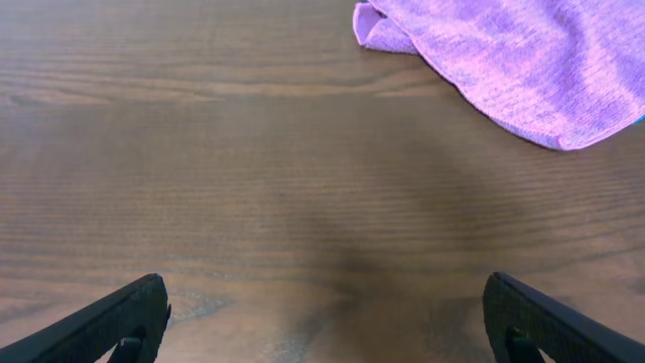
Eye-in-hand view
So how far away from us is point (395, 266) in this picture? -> 21.6 centimetres
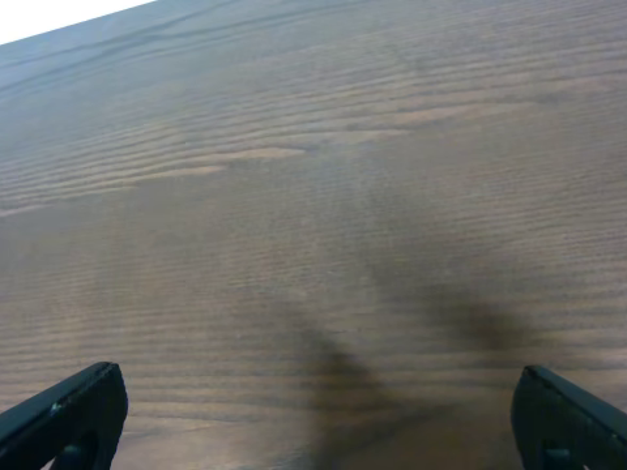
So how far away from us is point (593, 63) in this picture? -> 28.9 centimetres
